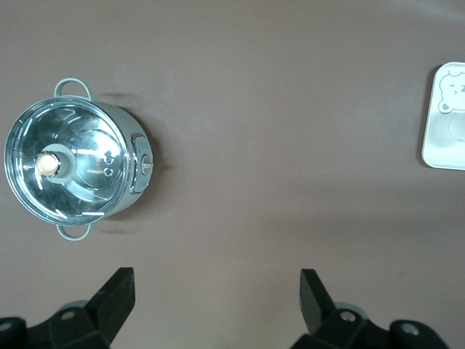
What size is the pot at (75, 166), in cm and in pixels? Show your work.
Real span ≈ 25.2 cm
Edges: (26, 109), (124, 208)
Apparent span = sqrt((124 - 26)^2 + (208 - 109)^2) = 139 px
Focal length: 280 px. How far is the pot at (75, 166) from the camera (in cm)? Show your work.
Depth = focal length * real span / apparent span = 280 * 25.2 / 139 = 50.8 cm
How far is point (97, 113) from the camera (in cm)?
51.1
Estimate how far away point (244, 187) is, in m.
0.641
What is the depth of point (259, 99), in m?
0.618
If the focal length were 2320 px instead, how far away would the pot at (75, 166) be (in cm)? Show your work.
Depth = focal length * real span / apparent span = 2320 * 25.2 / 139 = 420.6 cm
